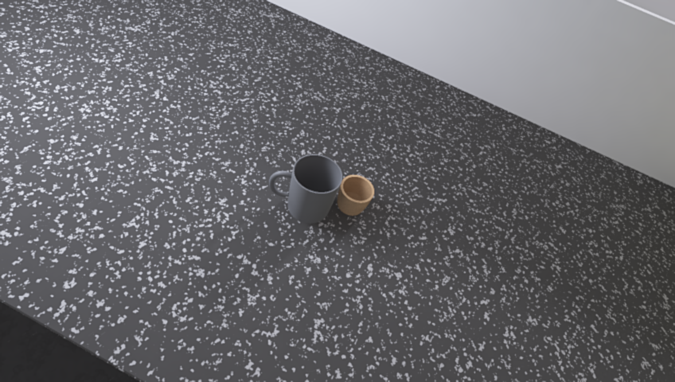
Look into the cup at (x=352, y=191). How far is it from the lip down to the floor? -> About 4.7 cm.
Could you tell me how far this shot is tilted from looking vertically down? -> About 39°.
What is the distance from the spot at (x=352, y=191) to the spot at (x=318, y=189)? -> About 7.2 cm.
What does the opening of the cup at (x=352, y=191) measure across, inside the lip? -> About 6.0 cm.
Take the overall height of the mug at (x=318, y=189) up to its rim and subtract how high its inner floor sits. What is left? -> About 10.1 cm.
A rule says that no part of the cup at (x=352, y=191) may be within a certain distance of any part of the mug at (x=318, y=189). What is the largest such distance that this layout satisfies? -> About 1.1 cm.
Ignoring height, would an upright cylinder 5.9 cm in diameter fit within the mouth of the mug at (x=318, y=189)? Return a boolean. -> True
